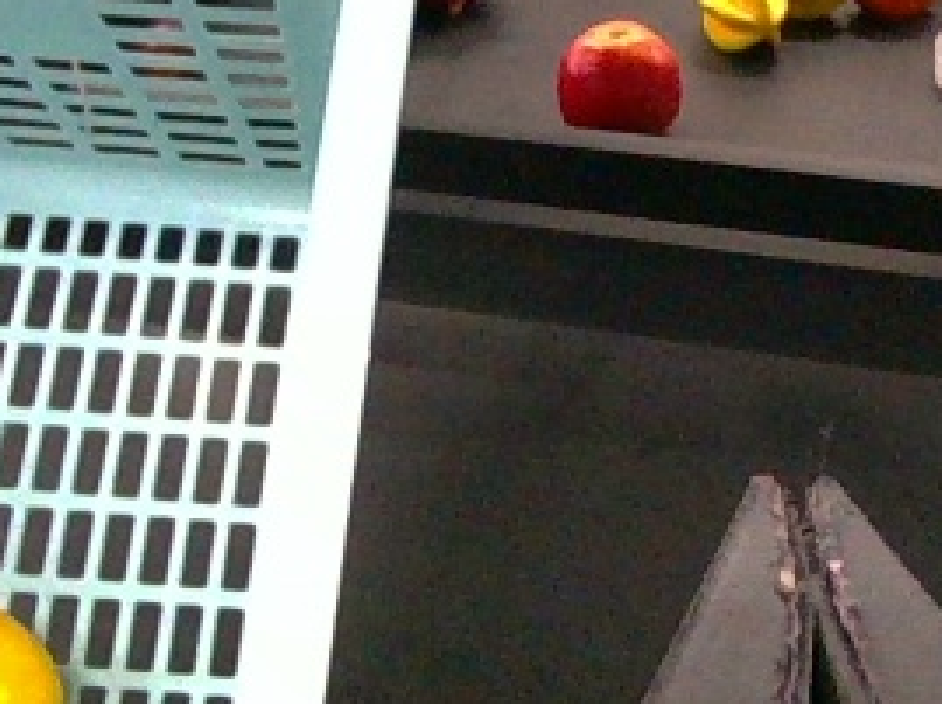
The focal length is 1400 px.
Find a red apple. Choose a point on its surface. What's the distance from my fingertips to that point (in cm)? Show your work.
Where the fingertips would meet: at (755, 513), depth ≈ 10.0 cm
Red apple: at (618, 68), depth ≈ 99.9 cm
Forward = object depth - fingertip depth = 99.9 - 10.0 = 89.9 cm
Right of the fingertips ≈ -2.8 cm
Down from the fingertips ≈ -11.6 cm
Straight-line distance = √(forward² + right² + down²) = √(89.9² + (-2.8)² + (-11.6)²) = 90.7 cm
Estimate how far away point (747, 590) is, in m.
0.08
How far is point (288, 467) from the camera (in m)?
0.28
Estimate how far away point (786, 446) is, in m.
0.74
